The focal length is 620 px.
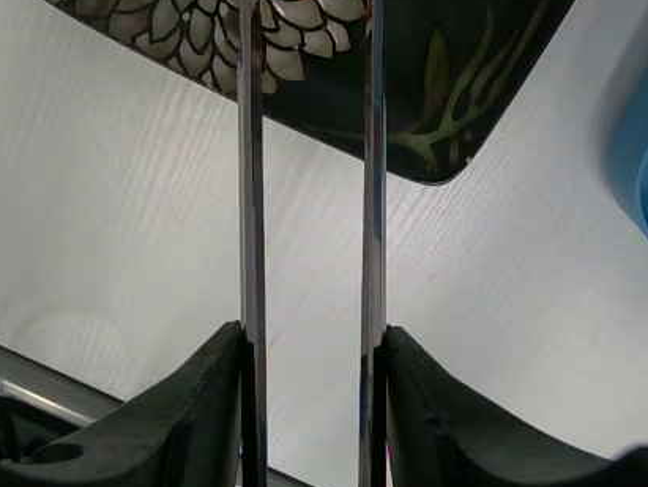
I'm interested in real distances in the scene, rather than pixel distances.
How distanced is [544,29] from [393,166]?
0.250ft

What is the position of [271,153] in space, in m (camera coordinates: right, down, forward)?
(-0.024, -0.041, 0.283)

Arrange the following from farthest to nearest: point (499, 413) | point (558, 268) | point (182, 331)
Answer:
point (182, 331), point (558, 268), point (499, 413)

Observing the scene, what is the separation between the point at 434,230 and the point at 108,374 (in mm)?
197

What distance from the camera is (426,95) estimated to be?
0.832ft

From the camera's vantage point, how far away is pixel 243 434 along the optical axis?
5.30 inches

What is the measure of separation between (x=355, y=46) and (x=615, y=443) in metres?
0.253

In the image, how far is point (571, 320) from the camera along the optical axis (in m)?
0.304

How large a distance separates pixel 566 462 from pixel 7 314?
33.2 cm

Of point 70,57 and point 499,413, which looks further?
point 70,57

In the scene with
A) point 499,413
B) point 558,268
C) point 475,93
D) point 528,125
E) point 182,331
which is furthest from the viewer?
point 182,331

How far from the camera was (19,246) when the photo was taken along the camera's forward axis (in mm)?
314

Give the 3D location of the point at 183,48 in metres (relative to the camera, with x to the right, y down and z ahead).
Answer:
(-0.056, -0.078, 0.247)

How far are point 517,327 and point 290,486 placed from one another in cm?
16.7

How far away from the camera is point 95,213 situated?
11.94 inches

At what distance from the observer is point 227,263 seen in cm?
30.8

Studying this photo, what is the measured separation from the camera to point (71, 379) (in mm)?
348

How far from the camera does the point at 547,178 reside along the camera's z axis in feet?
0.909

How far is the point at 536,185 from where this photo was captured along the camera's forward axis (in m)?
0.279

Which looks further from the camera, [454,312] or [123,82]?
[454,312]

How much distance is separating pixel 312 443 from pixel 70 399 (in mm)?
142

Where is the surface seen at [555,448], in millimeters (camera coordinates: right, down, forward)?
(29, 26, 76)

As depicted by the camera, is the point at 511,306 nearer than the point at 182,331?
Yes
